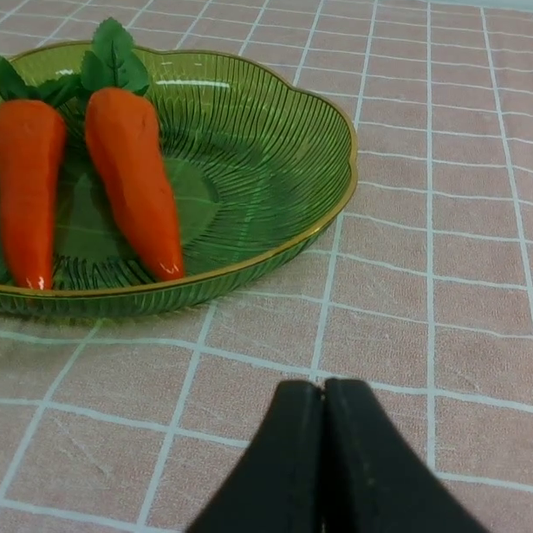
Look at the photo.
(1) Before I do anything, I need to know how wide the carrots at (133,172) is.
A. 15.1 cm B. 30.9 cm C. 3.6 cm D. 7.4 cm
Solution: C.
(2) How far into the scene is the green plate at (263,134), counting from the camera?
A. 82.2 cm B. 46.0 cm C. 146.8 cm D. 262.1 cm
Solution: B.
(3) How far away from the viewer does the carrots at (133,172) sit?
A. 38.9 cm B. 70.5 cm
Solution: A.
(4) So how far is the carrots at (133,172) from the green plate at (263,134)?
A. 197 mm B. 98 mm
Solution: B.
